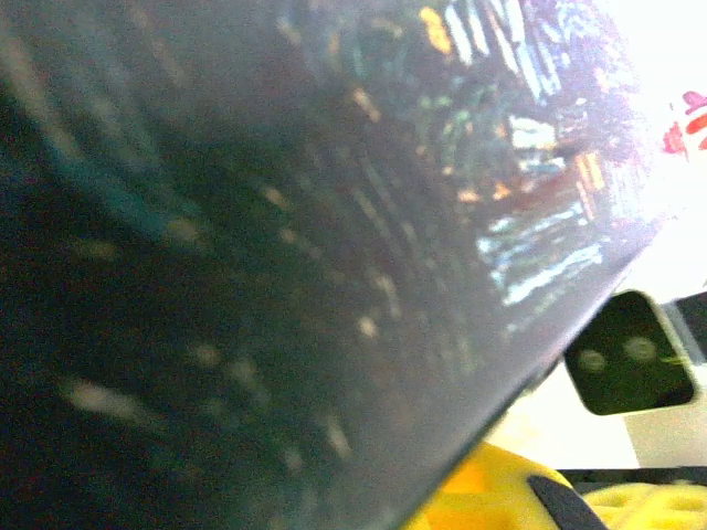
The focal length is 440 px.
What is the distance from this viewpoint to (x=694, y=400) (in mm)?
143

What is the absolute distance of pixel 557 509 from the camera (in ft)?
0.18

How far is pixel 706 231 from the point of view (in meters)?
0.47

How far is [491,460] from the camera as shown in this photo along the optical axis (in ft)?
0.22

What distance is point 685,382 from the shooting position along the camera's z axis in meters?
0.14

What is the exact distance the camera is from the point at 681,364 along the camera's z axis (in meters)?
0.14

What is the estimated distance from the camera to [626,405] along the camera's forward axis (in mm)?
157

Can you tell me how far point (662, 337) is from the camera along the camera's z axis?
0.480ft

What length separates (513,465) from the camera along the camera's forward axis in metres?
0.07
